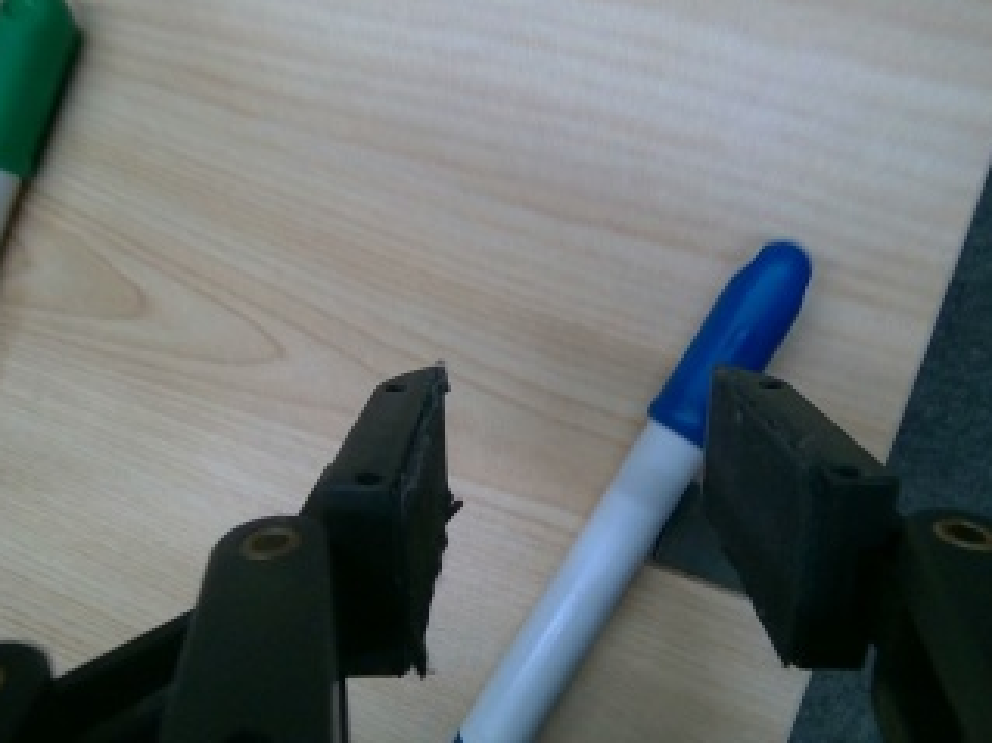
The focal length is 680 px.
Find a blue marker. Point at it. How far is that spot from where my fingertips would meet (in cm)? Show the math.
Where the fingertips would meet: pixel (574, 409), depth ≈ 11.2 cm
Blue marker: pixel (754, 315), depth ≈ 14.3 cm
Ahead = object depth − fingertip depth = 14.3 − 11.2 = 3.1 cm
Right of the fingertips ≈ 4.0 cm
Down from the fingertips ≈ -1.8 cm
Straight-line distance = √(ahead² + right² + down²) = √(3.1² + 4.0² + (-1.8)²) = 5.4 cm
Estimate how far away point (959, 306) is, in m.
0.76
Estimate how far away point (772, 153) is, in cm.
15.6
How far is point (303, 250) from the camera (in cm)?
16.9
